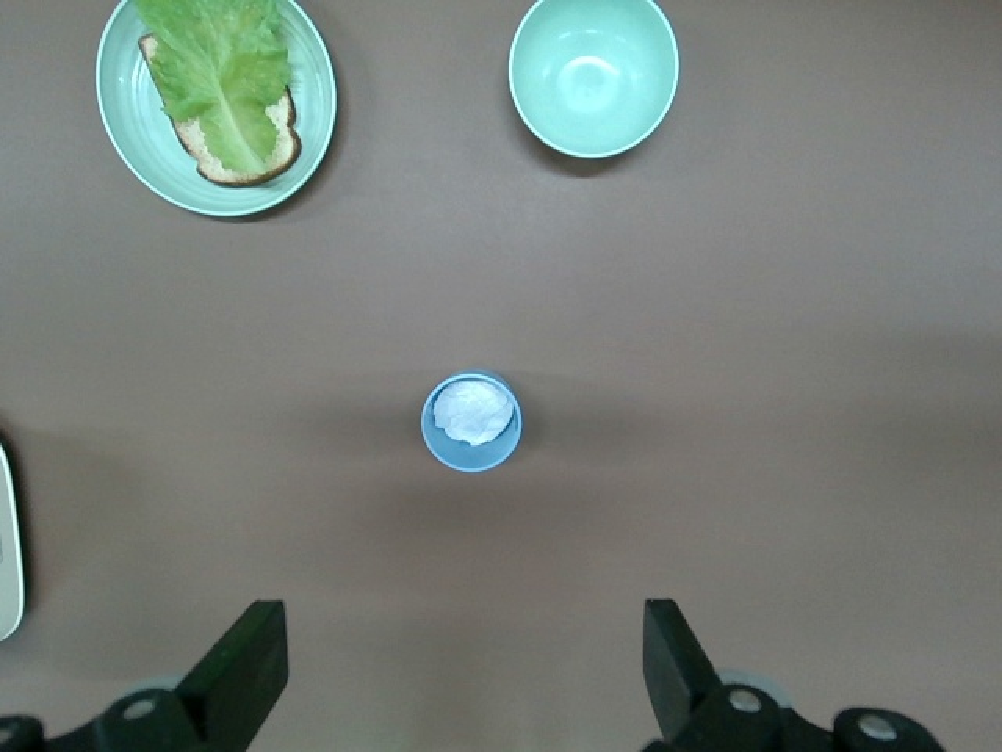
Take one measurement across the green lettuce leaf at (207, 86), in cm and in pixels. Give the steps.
Actual size ≈ 10.6 cm
Edges: (157, 86), (287, 86)
Size in pixels = 287 - 157 = 130 px
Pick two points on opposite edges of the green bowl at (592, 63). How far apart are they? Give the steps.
Actual size ≈ 13.4 cm
Edges: (509, 79), (677, 79)
Size in pixels = 677 - 509 = 168 px
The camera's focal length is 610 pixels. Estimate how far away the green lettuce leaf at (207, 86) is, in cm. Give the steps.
Depth = focal length * actual size / size in pixels = 610 * 10.6 / 130 = 49.7 cm
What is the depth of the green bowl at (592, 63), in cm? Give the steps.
Depth = focal length * actual size / size in pixels = 610 * 13.4 / 168 = 48.7 cm
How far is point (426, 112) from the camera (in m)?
0.529
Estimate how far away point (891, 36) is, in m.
0.521
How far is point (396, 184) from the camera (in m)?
0.540
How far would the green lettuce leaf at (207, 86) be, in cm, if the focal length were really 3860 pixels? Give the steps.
Depth = focal length * actual size / size in pixels = 3860 * 10.6 / 130 = 314.7 cm
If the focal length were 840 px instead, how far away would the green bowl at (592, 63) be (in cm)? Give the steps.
Depth = focal length * actual size / size in pixels = 840 * 13.4 / 168 = 67.0 cm
